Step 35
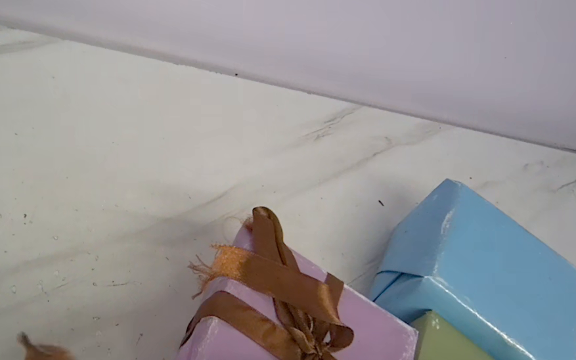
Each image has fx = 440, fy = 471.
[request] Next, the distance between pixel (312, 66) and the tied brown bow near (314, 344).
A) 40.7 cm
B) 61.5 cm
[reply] A) 40.7 cm
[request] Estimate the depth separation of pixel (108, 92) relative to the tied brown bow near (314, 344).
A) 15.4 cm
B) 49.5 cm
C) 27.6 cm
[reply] A) 15.4 cm
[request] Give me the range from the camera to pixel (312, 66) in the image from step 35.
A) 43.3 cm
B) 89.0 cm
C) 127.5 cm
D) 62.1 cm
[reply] D) 62.1 cm
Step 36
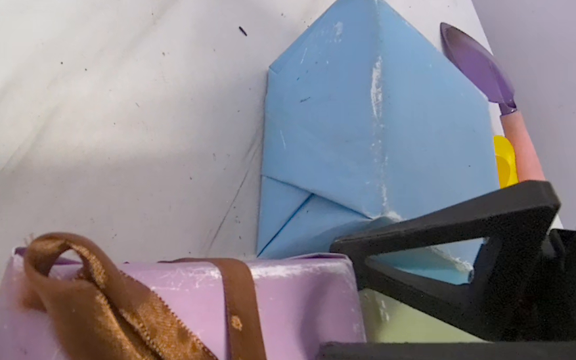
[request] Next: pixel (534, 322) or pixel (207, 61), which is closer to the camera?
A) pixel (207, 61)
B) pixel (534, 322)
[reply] B) pixel (534, 322)
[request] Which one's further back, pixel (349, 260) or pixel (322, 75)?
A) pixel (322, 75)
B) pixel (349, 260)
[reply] A) pixel (322, 75)
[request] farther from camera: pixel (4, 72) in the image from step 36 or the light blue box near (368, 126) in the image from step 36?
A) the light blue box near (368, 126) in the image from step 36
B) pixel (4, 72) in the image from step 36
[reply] A) the light blue box near (368, 126) in the image from step 36
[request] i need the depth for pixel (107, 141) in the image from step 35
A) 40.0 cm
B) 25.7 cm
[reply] A) 40.0 cm
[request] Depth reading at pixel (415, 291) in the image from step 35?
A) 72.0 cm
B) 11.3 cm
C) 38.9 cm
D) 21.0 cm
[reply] C) 38.9 cm
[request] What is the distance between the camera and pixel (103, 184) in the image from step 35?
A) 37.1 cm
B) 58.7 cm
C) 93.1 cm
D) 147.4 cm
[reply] A) 37.1 cm
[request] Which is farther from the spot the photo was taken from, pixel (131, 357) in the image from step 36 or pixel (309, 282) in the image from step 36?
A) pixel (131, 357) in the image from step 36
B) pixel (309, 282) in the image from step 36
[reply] B) pixel (309, 282) in the image from step 36
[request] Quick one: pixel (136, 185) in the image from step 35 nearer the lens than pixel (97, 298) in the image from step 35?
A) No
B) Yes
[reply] A) No
